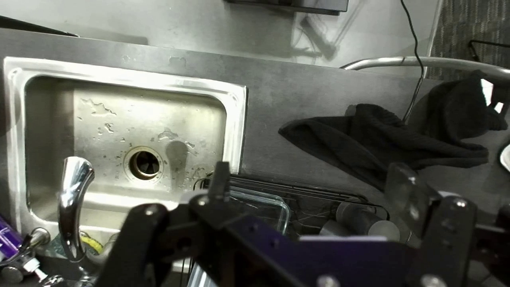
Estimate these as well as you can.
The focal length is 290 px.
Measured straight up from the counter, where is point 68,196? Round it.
Its height is 7 inches.
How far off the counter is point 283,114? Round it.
It's 0 inches up.
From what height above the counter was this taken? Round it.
The camera is at 26 inches.
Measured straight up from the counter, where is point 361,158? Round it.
It's 2 inches up.
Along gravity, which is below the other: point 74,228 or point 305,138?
It's point 305,138.
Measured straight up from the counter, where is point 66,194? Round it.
Its height is 7 inches.
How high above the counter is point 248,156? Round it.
Its height is 0 inches.
